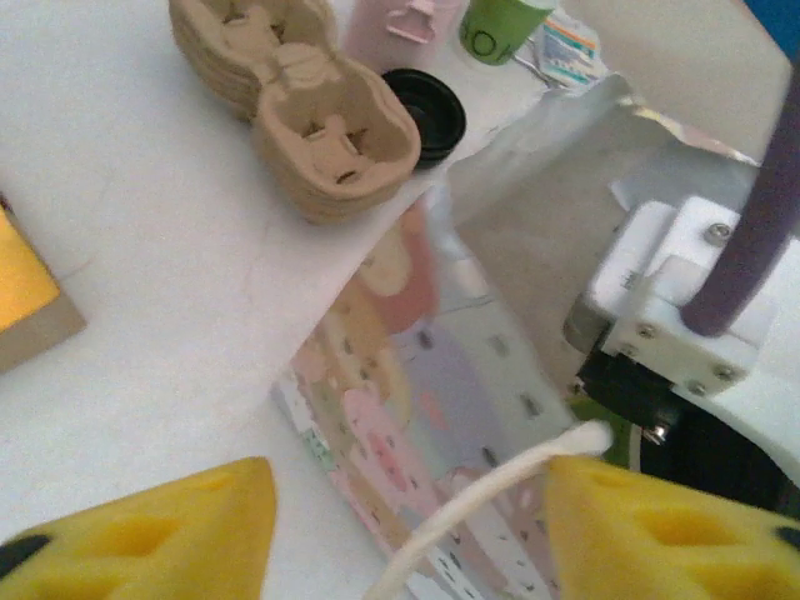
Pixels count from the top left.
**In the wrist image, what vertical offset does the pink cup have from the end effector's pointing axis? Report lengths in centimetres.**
9.5 centimetres up in the tool frame.

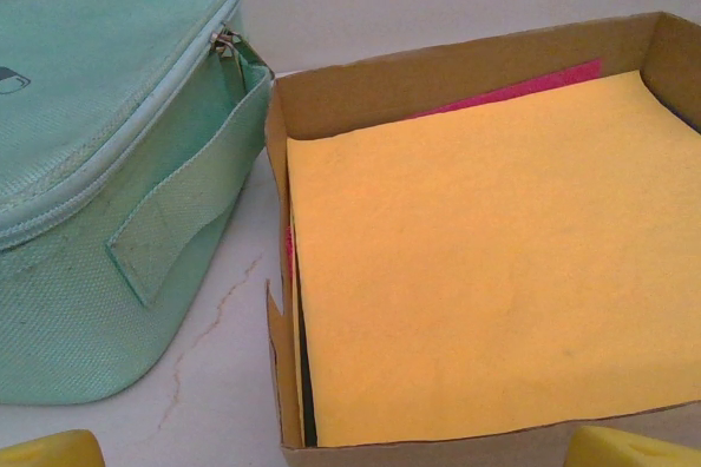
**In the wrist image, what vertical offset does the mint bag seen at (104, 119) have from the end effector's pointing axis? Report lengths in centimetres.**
5.2 centimetres up in the tool frame.

